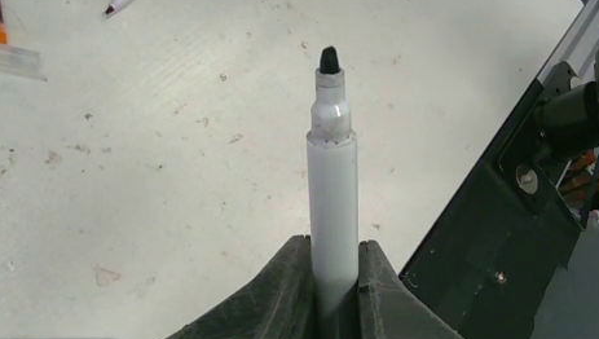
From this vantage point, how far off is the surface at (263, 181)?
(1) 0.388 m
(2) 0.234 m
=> 1
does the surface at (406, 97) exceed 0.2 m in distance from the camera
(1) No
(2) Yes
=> 2
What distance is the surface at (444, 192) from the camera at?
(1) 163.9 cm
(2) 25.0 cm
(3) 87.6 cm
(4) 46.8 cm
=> 4
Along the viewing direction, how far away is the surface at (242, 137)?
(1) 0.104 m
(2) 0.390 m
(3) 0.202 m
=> 2
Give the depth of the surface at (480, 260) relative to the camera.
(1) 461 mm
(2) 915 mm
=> 1
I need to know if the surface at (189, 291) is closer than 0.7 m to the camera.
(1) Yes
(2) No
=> 1
